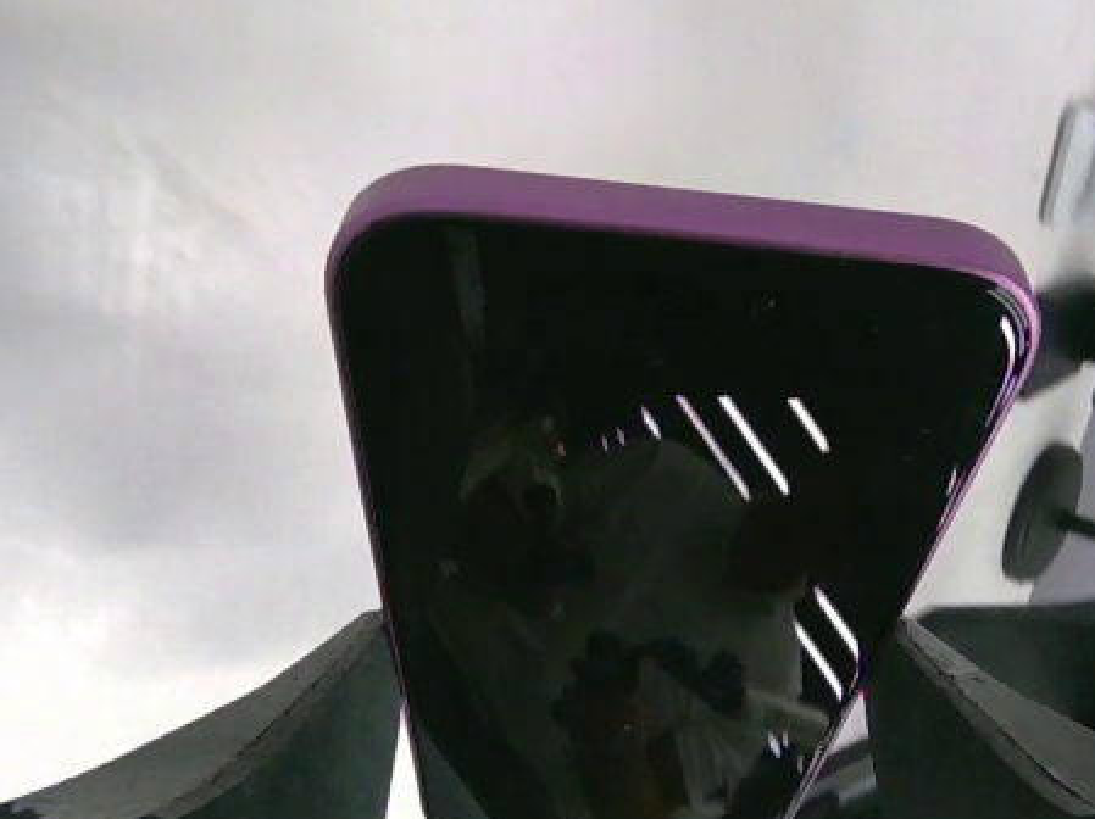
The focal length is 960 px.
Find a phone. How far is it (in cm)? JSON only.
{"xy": [674, 432], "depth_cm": 10.1}
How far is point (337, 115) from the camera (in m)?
0.210
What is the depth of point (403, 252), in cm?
8.5
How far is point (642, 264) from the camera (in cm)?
8.7
